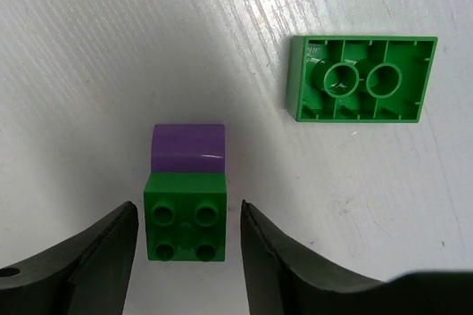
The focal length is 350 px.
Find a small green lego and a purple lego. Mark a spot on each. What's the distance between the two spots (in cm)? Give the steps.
Small green lego: pixel (186, 216), depth: about 13.3 cm
Purple lego: pixel (189, 147), depth: about 14.9 cm
Difference across the image: about 2.7 cm
Depth difference = 14.9 - 13.3 = 1.6 cm
Distance = sqrt(difference across the image^2 + depth difference^2) = sqrt(2.7^2 + 1.6^2) = 3.1 cm
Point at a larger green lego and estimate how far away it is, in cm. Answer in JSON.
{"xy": [360, 79], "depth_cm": 13.2}
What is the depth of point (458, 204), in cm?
17.2
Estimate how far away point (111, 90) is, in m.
0.154
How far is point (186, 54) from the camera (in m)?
0.148
